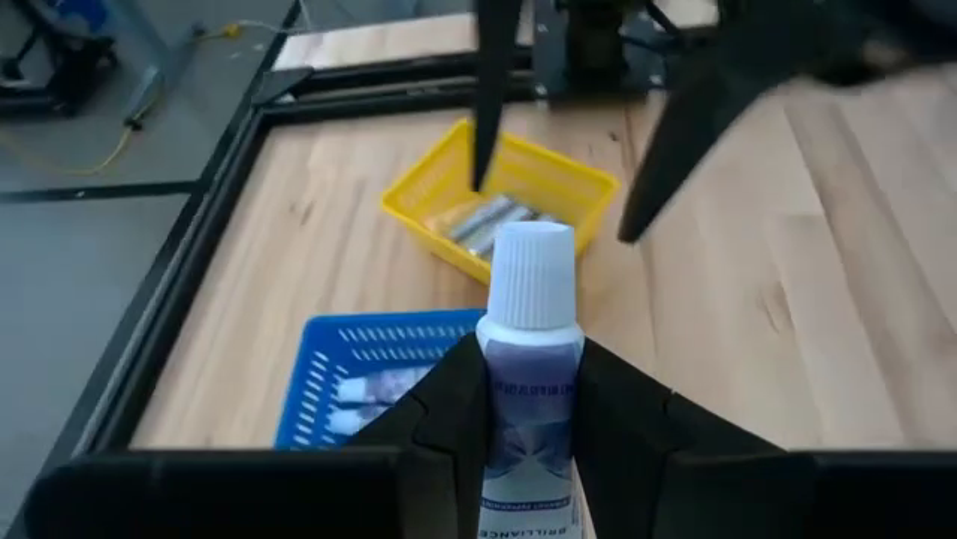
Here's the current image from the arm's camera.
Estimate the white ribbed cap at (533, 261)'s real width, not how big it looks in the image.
16 mm

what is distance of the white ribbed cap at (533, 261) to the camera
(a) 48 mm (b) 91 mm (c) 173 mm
b

